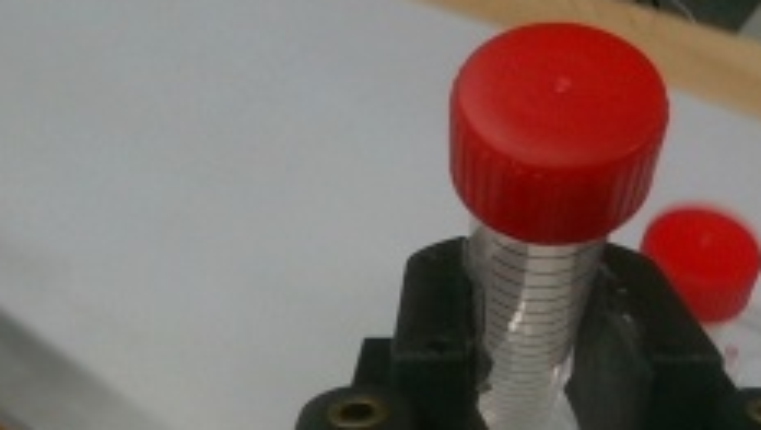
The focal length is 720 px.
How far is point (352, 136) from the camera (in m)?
0.340
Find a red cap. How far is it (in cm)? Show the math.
Pixel: (559, 96)
Edge pixels: (559, 24), (559, 241)
Apparent size = 241 - 24 = 217 px
True size: about 1.8 cm
Distance = focal length * true size / apparent size = 720 * 1.8 / 217 = 6.0 cm
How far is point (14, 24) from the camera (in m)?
0.408
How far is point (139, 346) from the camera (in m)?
0.265
